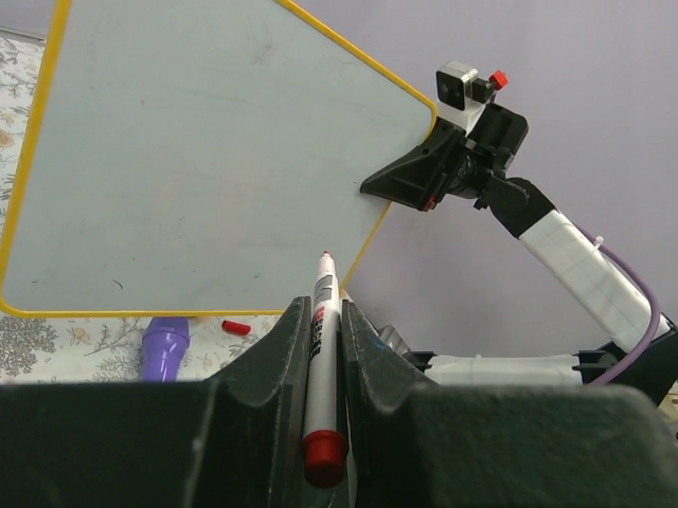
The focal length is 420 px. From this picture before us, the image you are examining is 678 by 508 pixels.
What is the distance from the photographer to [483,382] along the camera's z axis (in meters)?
0.543

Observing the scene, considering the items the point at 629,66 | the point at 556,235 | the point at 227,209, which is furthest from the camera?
the point at 629,66

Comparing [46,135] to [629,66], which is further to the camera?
[629,66]

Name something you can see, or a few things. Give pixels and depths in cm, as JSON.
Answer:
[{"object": "red-capped white marker", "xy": [321, 339], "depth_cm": 12.1}]

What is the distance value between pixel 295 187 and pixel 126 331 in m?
0.249

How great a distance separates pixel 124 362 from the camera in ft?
1.414

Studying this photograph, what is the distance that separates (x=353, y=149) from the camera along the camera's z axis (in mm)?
404

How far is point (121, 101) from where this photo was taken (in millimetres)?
262

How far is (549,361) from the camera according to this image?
52.7 cm

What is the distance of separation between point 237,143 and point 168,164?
5.6 cm

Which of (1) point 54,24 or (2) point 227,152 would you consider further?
(2) point 227,152

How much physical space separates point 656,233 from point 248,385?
0.817m

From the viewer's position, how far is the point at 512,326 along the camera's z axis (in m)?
0.820

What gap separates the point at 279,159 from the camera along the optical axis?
36.0 cm

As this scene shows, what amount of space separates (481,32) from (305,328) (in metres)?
0.765

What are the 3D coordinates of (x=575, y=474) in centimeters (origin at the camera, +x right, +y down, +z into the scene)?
(1.8, 1.6, 3.0)

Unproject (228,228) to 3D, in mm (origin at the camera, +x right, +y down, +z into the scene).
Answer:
(-90, -26, 368)

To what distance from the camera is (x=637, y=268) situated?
0.697 metres
